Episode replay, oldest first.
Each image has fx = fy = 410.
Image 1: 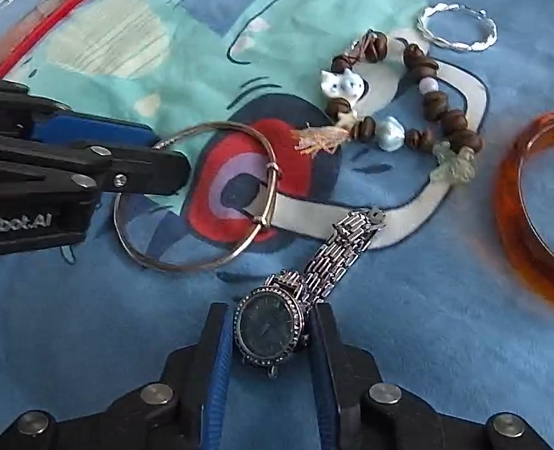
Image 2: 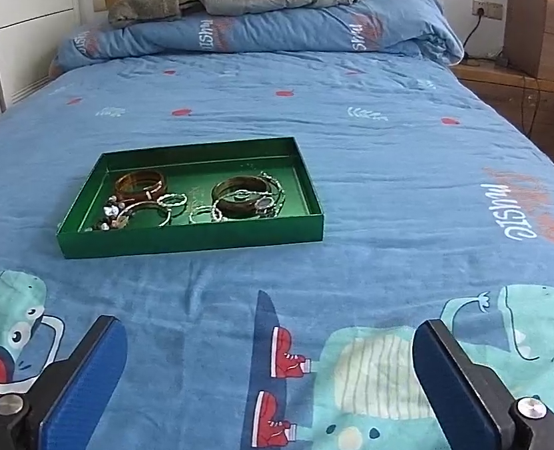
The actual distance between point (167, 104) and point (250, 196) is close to nineteen inches.
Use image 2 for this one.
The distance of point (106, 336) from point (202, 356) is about nine inches.
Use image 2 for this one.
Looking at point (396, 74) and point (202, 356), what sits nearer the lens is point (202, 356).
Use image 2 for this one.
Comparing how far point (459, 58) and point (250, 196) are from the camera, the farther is point (459, 58).
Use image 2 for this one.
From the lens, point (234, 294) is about fifteen inches away.
